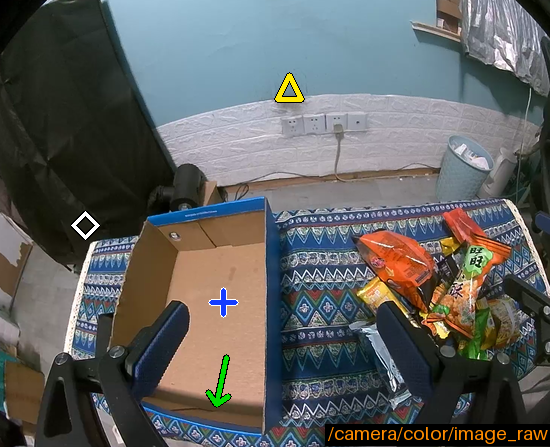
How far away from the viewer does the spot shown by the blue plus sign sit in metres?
0.364 m
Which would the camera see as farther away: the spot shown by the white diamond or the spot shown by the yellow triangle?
the spot shown by the yellow triangle
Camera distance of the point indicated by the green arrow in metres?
0.254 m
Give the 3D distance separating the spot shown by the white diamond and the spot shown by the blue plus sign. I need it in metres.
0.517 m
